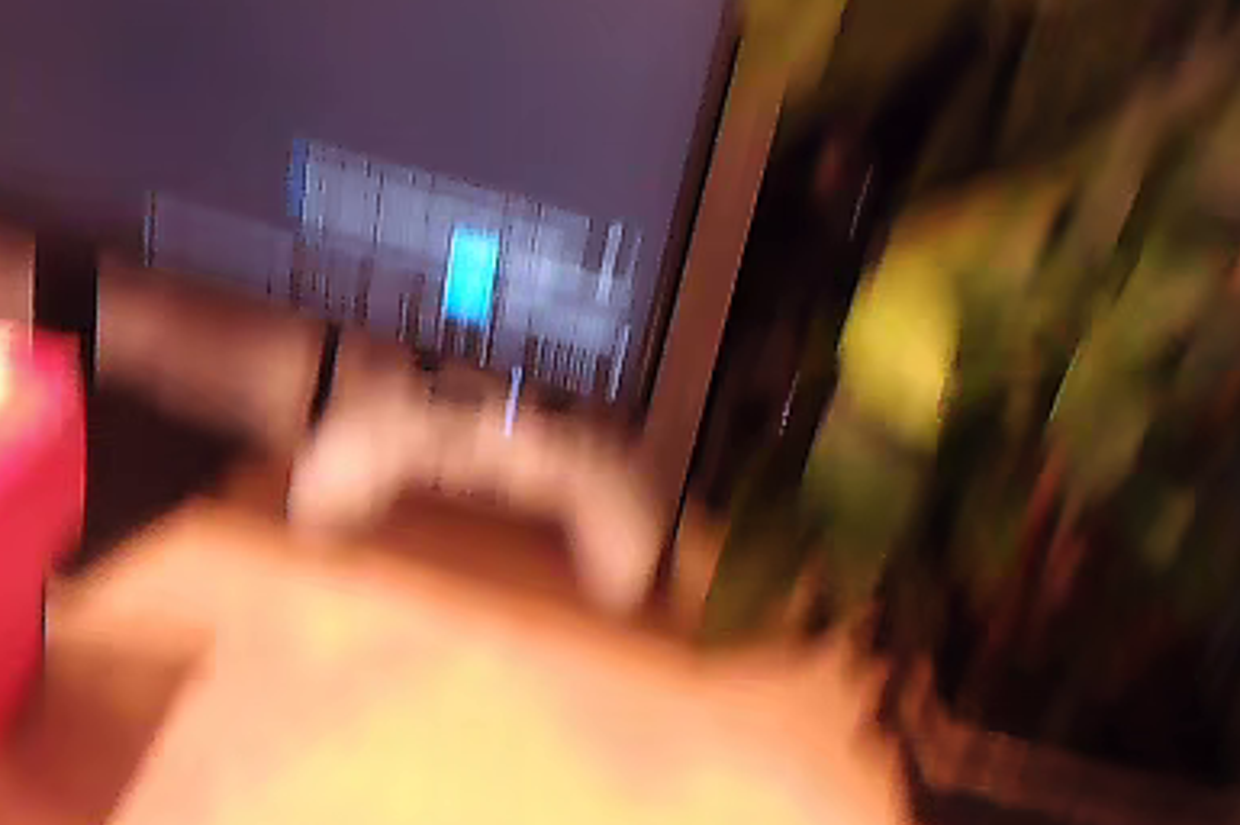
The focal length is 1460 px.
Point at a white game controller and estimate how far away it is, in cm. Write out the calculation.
Pixel: (394, 443)
Opposite edges: (310, 442), (666, 534)
Size in pixels = sqrt((666 - 310)**2 + (534 - 442)**2) = 368 px
Real size ~ 14.9 cm
Distance from the camera = focal length * real size / size in pixels = 1460 * 14.9 / 368 = 59.1 cm
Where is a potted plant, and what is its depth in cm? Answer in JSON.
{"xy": [1196, 475], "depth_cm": 43.5}
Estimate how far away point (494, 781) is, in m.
0.465
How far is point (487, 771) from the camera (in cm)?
47.0
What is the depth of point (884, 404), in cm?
44.2
